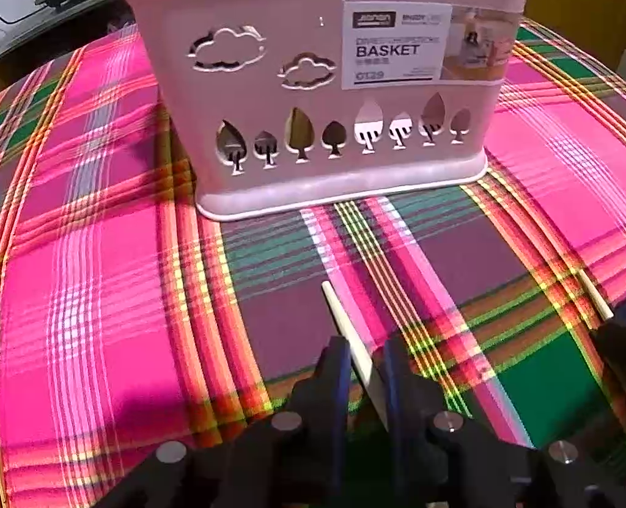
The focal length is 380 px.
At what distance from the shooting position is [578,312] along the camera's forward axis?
12.4 cm

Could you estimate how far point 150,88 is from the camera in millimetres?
255

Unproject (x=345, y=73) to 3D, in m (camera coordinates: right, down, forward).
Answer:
(0.010, -0.064, 0.122)

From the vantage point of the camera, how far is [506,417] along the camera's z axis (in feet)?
0.352

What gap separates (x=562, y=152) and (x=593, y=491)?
7.64 inches

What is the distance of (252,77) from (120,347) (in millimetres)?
114

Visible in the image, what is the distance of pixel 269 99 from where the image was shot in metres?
0.128

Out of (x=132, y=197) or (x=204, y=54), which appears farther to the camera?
(x=132, y=197)

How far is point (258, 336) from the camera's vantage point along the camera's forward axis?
0.134m

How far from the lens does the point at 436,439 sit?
71mm

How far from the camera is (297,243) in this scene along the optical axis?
0.512ft

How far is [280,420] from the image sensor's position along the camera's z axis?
80mm

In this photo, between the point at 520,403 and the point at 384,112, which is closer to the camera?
the point at 520,403

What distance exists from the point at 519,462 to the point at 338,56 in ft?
0.424

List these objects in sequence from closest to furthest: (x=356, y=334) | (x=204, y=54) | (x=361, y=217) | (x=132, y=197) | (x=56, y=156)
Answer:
(x=204, y=54)
(x=356, y=334)
(x=361, y=217)
(x=132, y=197)
(x=56, y=156)

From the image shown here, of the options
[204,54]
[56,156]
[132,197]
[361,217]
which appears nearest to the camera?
[204,54]

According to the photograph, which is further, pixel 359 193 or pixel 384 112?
pixel 359 193

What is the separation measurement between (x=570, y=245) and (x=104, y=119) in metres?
0.309

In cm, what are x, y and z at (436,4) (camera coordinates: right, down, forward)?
(3.8, -8.3, 10.0)

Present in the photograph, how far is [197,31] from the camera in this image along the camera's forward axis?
101 millimetres

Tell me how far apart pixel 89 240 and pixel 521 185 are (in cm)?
22.1

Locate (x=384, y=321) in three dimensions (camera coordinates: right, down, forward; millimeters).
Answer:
(25, 25, 133)

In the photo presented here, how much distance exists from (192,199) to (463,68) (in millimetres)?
136
